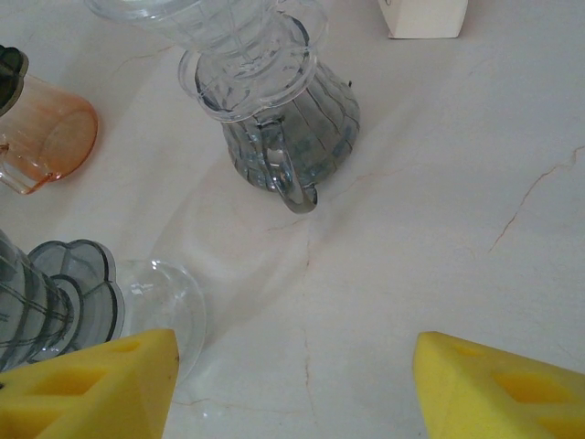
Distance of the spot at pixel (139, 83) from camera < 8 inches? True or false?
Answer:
False.
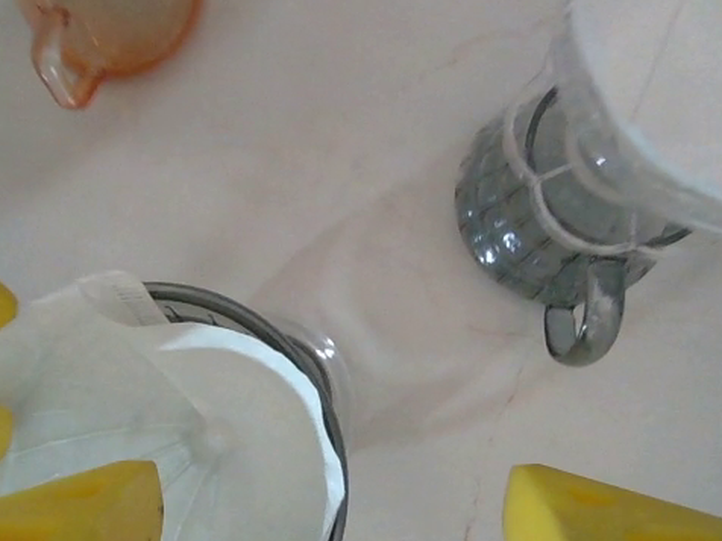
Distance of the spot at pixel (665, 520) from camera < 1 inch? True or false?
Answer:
False.
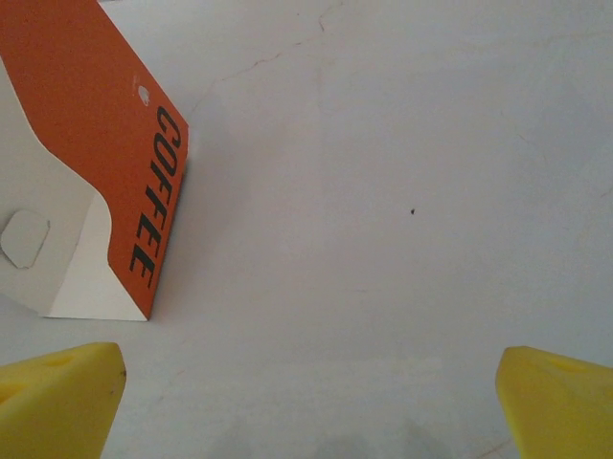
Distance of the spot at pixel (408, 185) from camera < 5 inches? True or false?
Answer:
False.
